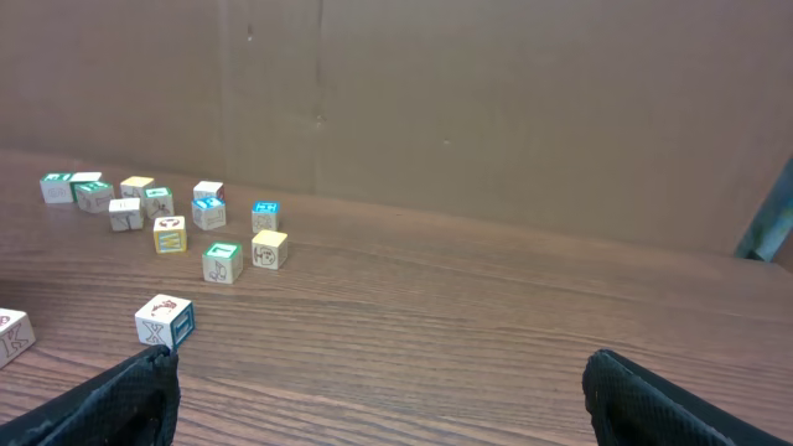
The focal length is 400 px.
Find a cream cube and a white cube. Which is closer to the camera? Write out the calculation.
Cream cube: at (221, 259), depth ≈ 39.8 cm
White cube: at (125, 208), depth ≈ 46.6 cm
Compare the depths: 39.8 < 46.6
Closer to the camera: cream cube
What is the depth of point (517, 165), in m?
0.594
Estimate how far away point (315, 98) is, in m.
0.578
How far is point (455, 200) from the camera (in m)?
0.627
